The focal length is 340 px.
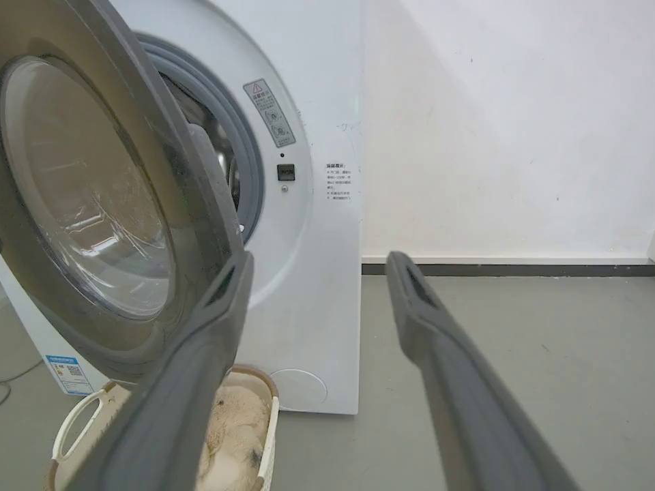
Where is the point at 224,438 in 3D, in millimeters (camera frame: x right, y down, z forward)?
(-147, 276, 466)

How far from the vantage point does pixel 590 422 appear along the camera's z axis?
0.625 meters

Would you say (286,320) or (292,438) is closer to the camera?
(286,320)

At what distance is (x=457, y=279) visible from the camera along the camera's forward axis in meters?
1.052

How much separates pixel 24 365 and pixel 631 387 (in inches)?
54.94

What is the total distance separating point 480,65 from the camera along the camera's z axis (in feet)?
2.595

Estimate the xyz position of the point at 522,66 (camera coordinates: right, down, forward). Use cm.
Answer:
(46.0, -42.3, 78.8)

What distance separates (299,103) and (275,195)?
124 mm

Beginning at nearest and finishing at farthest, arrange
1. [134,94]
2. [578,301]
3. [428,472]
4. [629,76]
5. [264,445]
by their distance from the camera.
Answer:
[134,94] < [264,445] < [428,472] < [629,76] < [578,301]

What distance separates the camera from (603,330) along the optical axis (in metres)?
0.835

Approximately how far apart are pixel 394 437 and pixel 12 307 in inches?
47.25

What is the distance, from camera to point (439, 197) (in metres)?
0.940

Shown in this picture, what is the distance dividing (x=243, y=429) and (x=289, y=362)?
5.06 inches

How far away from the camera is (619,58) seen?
30.26 inches

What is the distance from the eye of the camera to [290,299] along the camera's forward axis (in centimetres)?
50.4

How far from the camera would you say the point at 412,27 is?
764mm

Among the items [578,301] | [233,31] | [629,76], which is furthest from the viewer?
[578,301]

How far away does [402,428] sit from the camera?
63.1cm

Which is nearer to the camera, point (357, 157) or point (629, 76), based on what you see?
point (357, 157)

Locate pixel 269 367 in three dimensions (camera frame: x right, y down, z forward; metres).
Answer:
(-0.101, 0.213, 0.576)

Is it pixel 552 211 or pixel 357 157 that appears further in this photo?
pixel 552 211

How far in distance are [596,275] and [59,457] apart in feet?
4.425

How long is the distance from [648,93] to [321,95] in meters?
0.918
